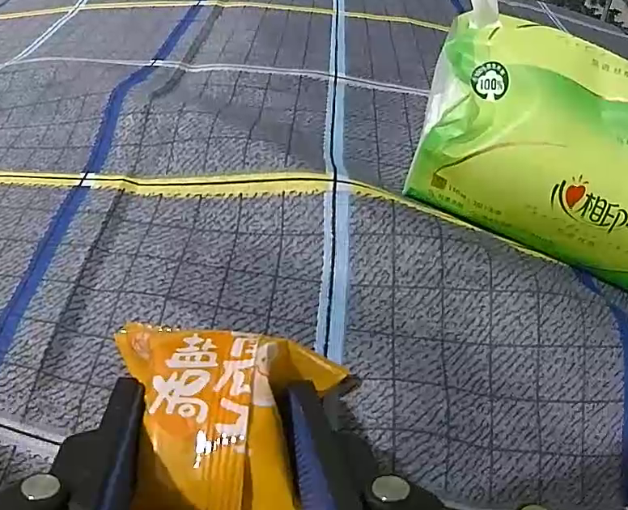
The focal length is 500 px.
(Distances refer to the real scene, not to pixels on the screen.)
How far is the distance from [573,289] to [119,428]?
0.15 m

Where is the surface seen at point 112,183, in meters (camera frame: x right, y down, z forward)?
(-0.080, -0.029, 0.186)

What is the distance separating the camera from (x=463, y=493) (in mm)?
118

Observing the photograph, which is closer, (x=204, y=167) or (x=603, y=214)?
(x=603, y=214)

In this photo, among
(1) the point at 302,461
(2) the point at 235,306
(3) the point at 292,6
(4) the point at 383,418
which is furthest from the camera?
(3) the point at 292,6

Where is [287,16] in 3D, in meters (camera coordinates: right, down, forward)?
(-0.012, -0.165, 0.318)

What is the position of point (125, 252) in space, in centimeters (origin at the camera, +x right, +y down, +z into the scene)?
(-6.5, -0.1, 16.3)

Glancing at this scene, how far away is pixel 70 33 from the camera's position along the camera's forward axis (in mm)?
295

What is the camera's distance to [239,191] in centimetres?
18.4

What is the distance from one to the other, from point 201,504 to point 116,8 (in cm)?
36.3

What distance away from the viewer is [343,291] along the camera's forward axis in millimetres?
159

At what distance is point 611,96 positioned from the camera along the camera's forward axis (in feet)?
0.50

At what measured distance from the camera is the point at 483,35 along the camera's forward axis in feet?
0.56

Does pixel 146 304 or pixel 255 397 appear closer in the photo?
pixel 255 397

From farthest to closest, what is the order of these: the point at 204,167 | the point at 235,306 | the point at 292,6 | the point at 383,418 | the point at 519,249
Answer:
the point at 292,6 > the point at 204,167 > the point at 519,249 > the point at 235,306 > the point at 383,418

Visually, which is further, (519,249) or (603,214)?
(519,249)

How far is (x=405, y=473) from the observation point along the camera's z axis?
0.393ft

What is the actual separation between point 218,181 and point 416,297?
87mm

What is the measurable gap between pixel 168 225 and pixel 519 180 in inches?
4.91

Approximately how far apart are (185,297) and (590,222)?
140mm

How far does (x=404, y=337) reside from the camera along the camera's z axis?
15.0 cm

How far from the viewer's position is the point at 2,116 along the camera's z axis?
0.22 m
